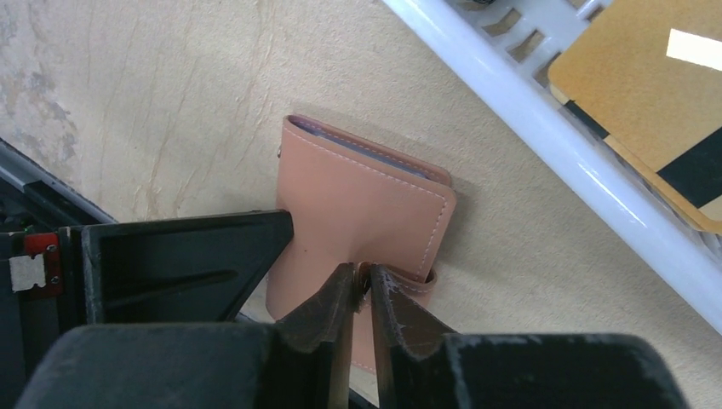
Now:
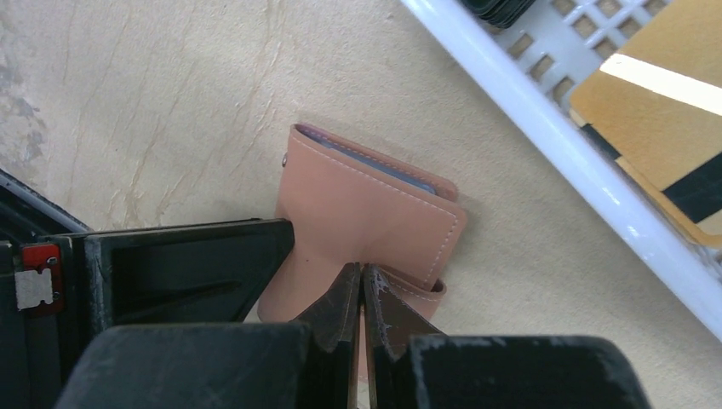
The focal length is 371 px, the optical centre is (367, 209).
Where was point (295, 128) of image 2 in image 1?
[287, 119]
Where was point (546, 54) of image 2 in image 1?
[535, 29]
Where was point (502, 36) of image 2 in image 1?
[487, 12]
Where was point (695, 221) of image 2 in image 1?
[697, 206]
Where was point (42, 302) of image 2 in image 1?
[35, 285]
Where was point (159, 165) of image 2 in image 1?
[173, 161]
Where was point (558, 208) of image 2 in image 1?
[558, 195]
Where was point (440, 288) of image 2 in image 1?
[431, 278]
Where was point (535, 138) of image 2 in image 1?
[508, 118]
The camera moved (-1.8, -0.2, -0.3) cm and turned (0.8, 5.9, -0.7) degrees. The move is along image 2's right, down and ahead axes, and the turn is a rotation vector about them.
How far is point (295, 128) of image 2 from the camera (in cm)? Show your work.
In image 1: (287, 119)
Lens distortion: small
Without the rotation = (287, 119) rotated by (-0.8, -5.9, 0.7) degrees = (247, 121)
Shift in x = 247 - 295 = -48 px
Pixels from centre = 247 - 367 = -120 px
Depth = (focal length × move right - pixels from centre × move ahead) / shift = (371 × (-1.8) - (-120) × (-0.3)) / (-48) = (-667.8 - 36) / (-48) = -703.8 / (-48) = 14.7 cm
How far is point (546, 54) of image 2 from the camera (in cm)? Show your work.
In image 1: (535, 29)
Lens distortion: small
Without the rotation = (535, 29) rotated by (-0.8, -5.9, 0.7) degrees = (492, 44)
Shift in x = 492 - 546 = -54 px
Pixels from centre = 492 - 367 = 125 px
Depth = (focal length × move right - pixels from centre × move ahead) / shift = (371 × (-1.8) - 125 × (-0.3)) / (-54) = (-667.8 - (-37.5)) / (-54) = -630.3 / (-54) = 11.7 cm
